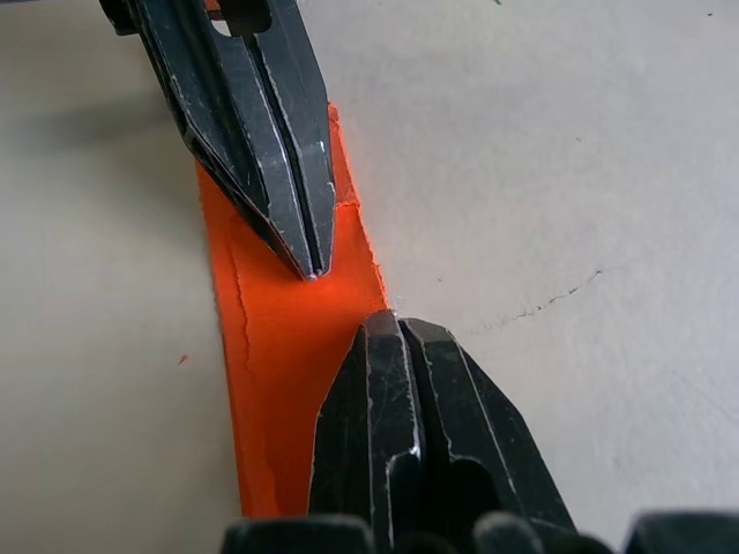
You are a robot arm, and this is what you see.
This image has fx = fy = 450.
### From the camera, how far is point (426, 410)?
6.6 centimeters

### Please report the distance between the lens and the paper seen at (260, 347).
10.1 centimeters

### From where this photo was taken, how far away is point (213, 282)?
10.6 centimeters

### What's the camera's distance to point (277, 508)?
8.9 centimeters

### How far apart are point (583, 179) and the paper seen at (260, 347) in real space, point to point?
10.3 centimeters

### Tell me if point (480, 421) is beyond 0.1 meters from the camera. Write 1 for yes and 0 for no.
0

